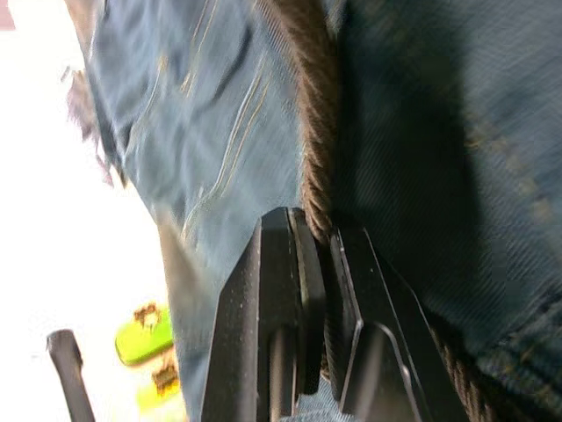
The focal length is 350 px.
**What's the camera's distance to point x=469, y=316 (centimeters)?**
8.2 cm

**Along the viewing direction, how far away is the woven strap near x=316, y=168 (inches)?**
3.0 in

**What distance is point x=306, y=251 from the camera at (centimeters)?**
7.0 cm

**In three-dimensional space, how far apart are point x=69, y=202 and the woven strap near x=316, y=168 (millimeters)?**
607 mm

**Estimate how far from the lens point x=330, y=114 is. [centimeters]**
7.7 cm

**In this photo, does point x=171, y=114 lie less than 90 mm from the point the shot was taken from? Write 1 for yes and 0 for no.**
0

